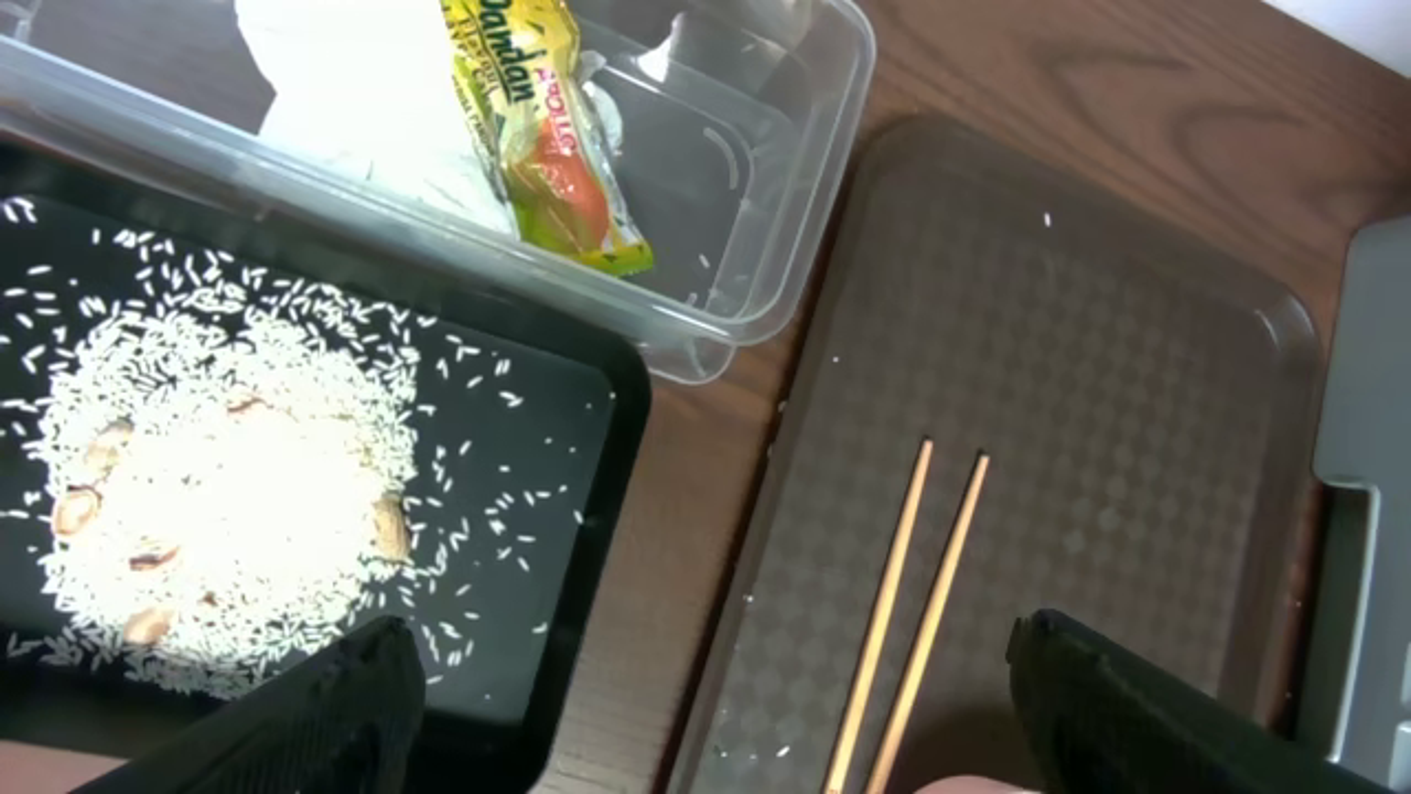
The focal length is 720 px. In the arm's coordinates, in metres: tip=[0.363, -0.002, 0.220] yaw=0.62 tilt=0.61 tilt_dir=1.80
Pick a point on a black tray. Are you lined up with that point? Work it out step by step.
Black tray: pixel (596, 530)
Where the gripper would land if lowered straight down: (573, 524)
Error right in the image ~ 0.009 m
Error up in the image ~ -0.003 m
Image right, in the arm's axes = (cos(yaw), sin(yaw)) = (cos(0.62), sin(0.62)) = (0.814, 0.581)
Image up, in the arm's axes = (-sin(yaw), cos(yaw)) = (-0.581, 0.814)
Move = error right * image right + error up * image up = 0.009 * (0.814, 0.581) + (-0.003) * (-0.581, 0.814) = (0.009, 0.003) m
Target = tip + move = (0.363, -0.002) + (0.009, 0.003) = (0.372, 0.001) m
Distance to move = sqrt(0.009**2 + 0.003**2) = 0.009 m
Lined up (within 0.02 m)? 0.009 < 0.02, so yes
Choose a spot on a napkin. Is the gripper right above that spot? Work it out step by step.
Napkin: pixel (351, 89)
Where the gripper would land if lowered straight down: (573, 524)
Error right in the image ~ -0.092 m
Error up in the image ~ 0.167 m
Image right, in the arm's axes = (cos(yaw), sin(yaw)) = (cos(0.62), sin(0.62)) = (0.814, 0.581)
Image up, in the arm's axes = (-sin(yaw), cos(yaw)) = (-0.581, 0.814)
Move = error right * image right + error up * image up = -0.092 * (0.814, 0.581) + 0.167 * (-0.581, 0.814) = (-0.172, 0.082) m
Target = tip + move = (0.363, -0.002) + (-0.172, 0.082) = (0.191, 0.080) m
Distance to move = sqrt((-0.172)**2 + 0.082**2) = 0.191 m
Lined up (within 0.02 m)? 0.191 >= 0.02, so no
